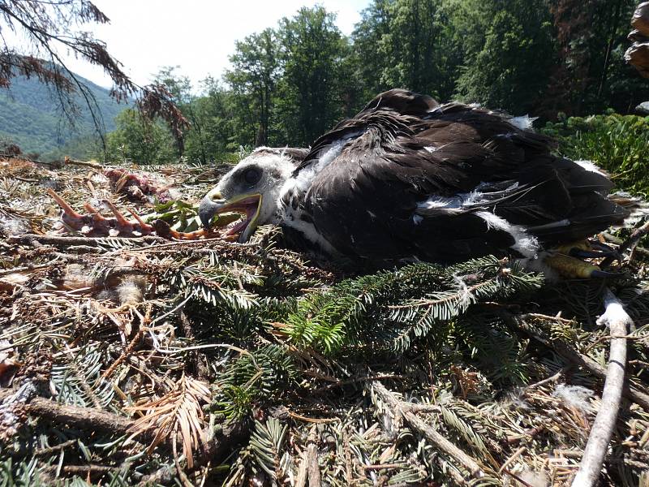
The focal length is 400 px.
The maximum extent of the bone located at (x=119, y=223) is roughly 186 mm.
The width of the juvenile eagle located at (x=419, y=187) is 194 mm.
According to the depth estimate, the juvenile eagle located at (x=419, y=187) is 466 mm from the camera.
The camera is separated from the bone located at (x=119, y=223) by 485 mm.
